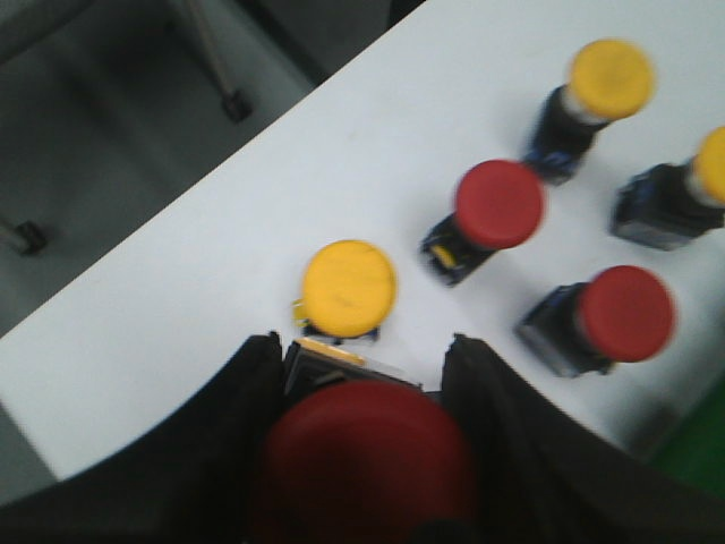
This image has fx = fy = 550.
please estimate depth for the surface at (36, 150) 1076 mm
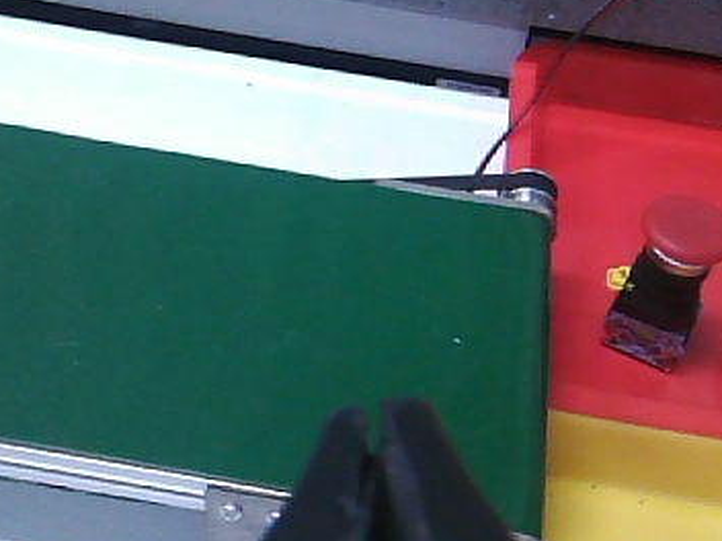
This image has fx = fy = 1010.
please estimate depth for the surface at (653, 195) 542 mm
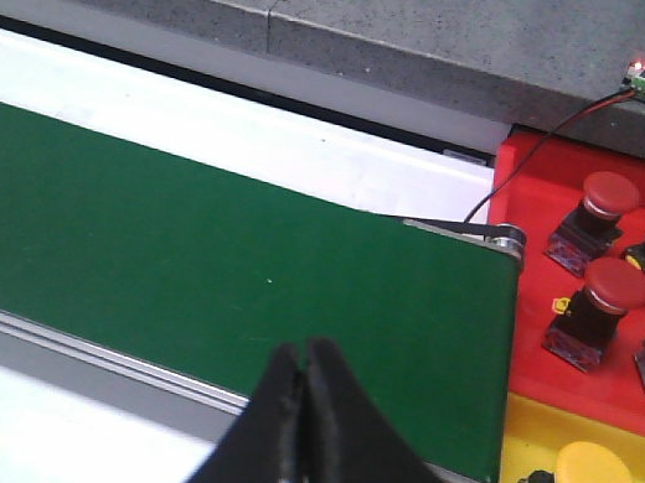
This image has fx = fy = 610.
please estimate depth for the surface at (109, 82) 567 mm
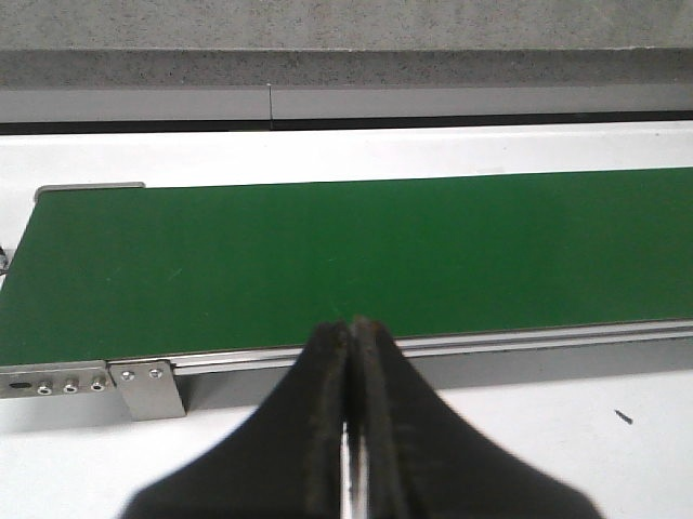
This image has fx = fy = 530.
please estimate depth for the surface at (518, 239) 392 mm
